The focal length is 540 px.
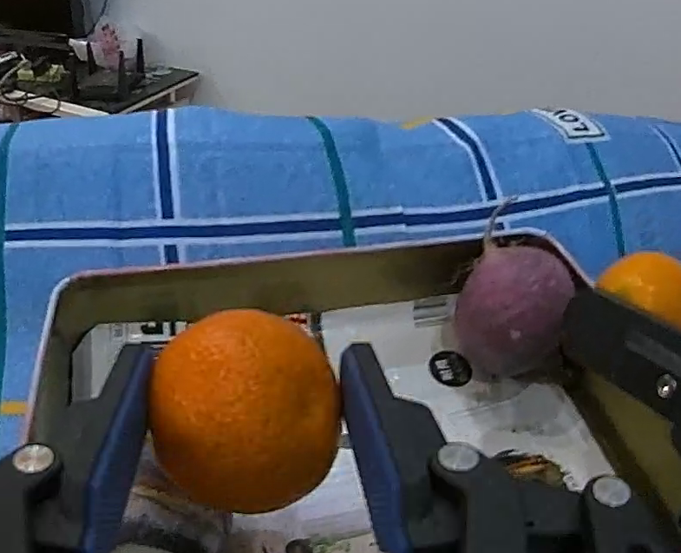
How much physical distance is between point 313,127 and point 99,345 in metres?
0.143

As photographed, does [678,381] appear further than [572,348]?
No

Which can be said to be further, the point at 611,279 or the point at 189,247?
the point at 189,247

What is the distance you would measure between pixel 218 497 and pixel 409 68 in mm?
1215

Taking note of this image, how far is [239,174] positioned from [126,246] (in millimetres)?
59

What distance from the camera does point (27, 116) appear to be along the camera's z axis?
124.4 cm

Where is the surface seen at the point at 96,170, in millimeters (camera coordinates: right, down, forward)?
(-108, -47, 216)

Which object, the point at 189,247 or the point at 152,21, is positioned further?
the point at 152,21

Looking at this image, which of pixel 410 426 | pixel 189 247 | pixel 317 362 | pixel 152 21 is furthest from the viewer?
pixel 152 21

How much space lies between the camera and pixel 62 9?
4.244 feet

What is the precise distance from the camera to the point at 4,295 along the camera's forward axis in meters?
0.195

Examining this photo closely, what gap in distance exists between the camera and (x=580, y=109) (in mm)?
1065

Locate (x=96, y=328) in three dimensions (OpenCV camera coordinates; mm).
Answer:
(-94, 22, 191)

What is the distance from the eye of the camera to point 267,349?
107mm

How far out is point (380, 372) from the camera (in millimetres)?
110

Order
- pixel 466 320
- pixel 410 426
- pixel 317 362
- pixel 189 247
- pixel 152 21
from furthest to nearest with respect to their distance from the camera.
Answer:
pixel 152 21 > pixel 189 247 > pixel 466 320 > pixel 317 362 > pixel 410 426

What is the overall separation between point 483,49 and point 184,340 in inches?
45.55

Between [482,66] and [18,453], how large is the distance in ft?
3.966

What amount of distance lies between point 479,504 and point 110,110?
1.314 m

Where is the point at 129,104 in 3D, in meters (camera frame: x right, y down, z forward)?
(-0.521, -0.429, 1.201)

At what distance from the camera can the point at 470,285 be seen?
0.661ft

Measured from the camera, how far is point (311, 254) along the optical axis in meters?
0.197

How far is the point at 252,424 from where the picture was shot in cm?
9.9
